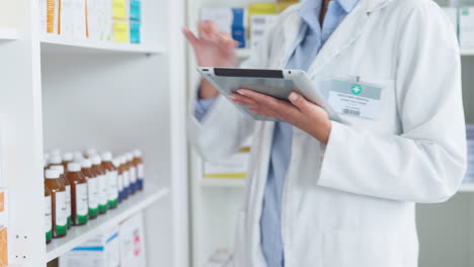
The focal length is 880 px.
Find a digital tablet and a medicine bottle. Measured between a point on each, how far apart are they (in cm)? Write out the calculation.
Digital tablet: pixel (266, 85), depth: about 141.2 cm
Medicine bottle: pixel (57, 202), depth: about 149.3 cm
Offset across the image: about 40.3 cm
Depth offset = 149.3 - 141.2 = 8.1 cm
Straight-line distance = sqrt(offset across the image^2 + depth offset^2) = sqrt(40.3^2 + 8.1^2) = 41.1 cm
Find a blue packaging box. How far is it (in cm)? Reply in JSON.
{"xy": [238, 26], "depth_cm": 217.9}
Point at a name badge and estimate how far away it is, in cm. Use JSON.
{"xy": [356, 98], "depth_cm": 152.2}
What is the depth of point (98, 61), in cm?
187.0
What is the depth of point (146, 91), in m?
1.877
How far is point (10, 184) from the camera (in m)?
1.353
